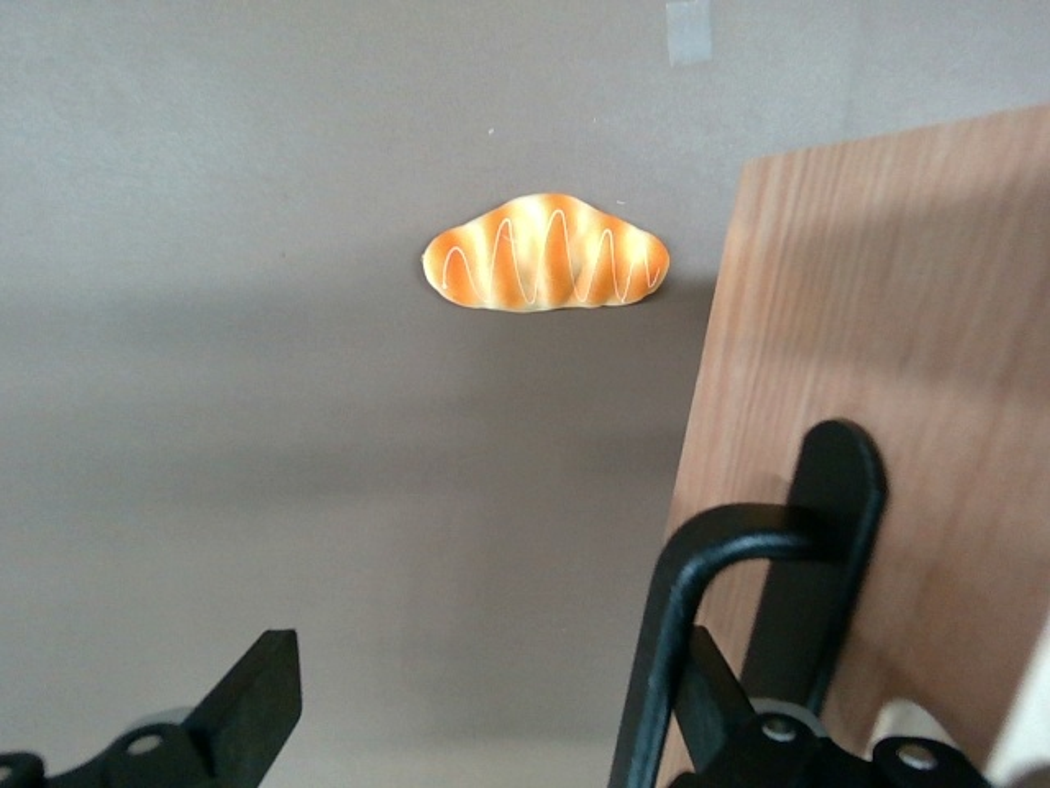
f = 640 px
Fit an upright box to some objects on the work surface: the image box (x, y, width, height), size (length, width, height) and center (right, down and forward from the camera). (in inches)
1. orange toy bread: [422, 194, 247, 118]; [5.1, 2.3, 1.5]; [0.4, -3.0, 13.8] in

